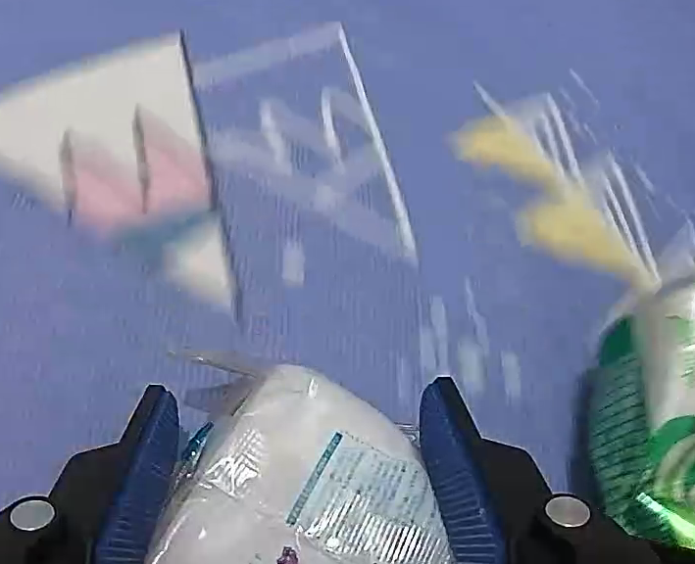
Operator: the depth at the blue bedsheet located at [24, 11]? Answer in a sentence.
Robot: Its depth is about 0.186 m.
Operator: Please report how much more distance separates the camera from the surface at [632, 337] than from the white plastic-wrapped packet located at [318, 540]. Answer in a sentence.
Robot: It's 0.053 m farther away.
Operator: How far is the surface at [380, 336] from me, looking through this camera? Tell me briefly.
Robot: 0.161 m or so.
Operator: In this picture, how far from the camera is the surface at [263, 432]? Answer in a sentence.
Robot: I'd estimate 0.103 m.
Operator: So how far is the blue bedsheet located at [24, 11] from the white plastic-wrapped packet located at [318, 540]? Tell me briefly.
Robot: ~0.207 m
Operator: Can you measure the surface at [409, 238] to the surface at [632, 337]? Tell me briefly.
Robot: Estimated: 0.072 m.
